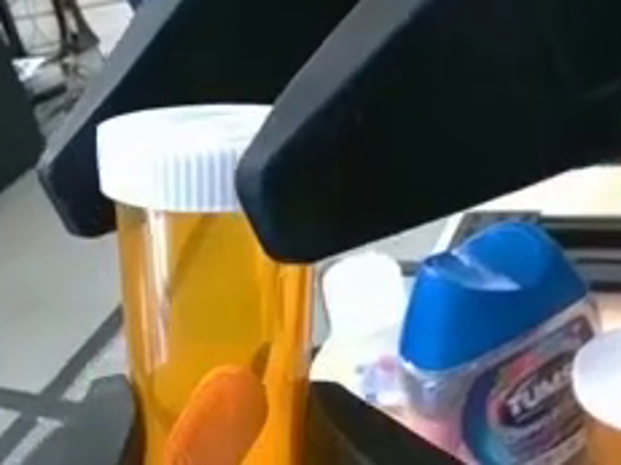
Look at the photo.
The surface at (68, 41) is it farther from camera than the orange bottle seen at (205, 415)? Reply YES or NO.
YES.
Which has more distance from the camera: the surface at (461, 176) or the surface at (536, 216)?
The surface at (536, 216).
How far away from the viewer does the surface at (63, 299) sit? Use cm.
Approximately 251 cm.
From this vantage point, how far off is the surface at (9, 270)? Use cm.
Approximately 275 cm.
